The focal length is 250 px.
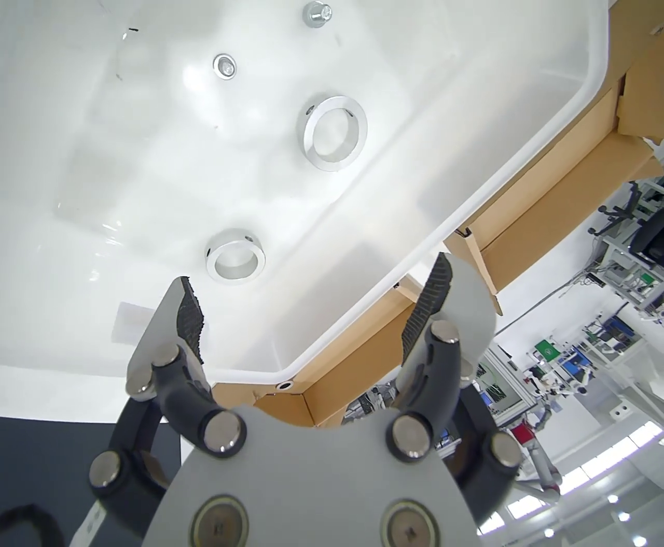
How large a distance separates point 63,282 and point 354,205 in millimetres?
247

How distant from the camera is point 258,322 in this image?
30.4cm

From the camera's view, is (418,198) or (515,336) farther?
(515,336)

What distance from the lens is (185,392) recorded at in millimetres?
71

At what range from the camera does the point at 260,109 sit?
159 mm

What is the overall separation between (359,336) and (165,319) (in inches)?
14.63

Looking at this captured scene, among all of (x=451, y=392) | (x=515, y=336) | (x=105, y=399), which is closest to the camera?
(x=451, y=392)

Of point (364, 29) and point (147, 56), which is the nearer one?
point (147, 56)

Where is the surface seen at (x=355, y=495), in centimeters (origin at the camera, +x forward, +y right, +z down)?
(4.8, 0.8, 4.6)

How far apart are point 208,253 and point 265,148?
0.323 feet

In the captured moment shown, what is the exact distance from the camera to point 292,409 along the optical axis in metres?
0.457

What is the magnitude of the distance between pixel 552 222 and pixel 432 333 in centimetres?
42.6

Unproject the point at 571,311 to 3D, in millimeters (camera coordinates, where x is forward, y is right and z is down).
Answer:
(4197, 4681, 837)

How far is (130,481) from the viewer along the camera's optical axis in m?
0.060

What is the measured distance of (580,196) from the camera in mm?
334

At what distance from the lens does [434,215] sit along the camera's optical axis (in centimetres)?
27.3

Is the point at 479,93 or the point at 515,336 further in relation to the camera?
the point at 515,336

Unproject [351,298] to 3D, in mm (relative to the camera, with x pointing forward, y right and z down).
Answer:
(186, 24, 25)

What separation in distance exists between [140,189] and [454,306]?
0.196 meters

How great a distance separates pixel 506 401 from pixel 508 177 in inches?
127.63

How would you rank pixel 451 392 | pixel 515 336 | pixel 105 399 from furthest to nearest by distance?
pixel 515 336 → pixel 105 399 → pixel 451 392

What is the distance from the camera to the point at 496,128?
233 mm

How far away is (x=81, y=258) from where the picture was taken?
0.589ft
